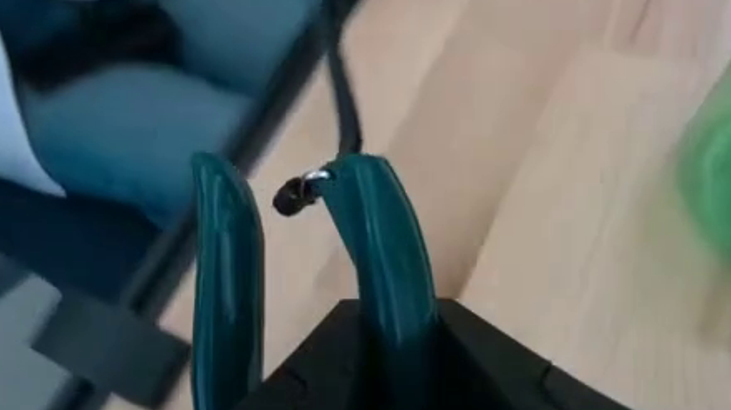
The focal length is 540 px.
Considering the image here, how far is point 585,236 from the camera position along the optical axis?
180mm

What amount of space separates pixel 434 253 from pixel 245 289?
90 millimetres

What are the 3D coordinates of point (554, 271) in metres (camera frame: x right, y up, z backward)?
(0.061, -0.022, -0.176)

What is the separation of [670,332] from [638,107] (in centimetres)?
8.3

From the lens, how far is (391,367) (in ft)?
0.29

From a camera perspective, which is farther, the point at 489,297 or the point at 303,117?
the point at 303,117

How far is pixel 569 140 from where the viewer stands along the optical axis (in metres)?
0.20

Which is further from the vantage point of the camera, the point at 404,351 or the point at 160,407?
the point at 160,407

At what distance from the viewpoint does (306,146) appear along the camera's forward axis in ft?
0.70

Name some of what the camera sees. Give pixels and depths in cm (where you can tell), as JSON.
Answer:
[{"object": "shears", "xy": [387, 301], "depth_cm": 9.2}, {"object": "seated person", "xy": [57, 77]}]

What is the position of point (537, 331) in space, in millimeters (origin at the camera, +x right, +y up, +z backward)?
(53, -39, -167)

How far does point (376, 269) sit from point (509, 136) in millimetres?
125

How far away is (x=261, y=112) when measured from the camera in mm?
225

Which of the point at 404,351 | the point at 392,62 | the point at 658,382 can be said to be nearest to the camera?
the point at 404,351

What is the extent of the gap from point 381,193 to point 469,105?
0.408 feet

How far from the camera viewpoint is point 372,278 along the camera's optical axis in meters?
0.09

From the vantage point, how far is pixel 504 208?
7.42 inches

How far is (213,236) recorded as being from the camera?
10.8 cm
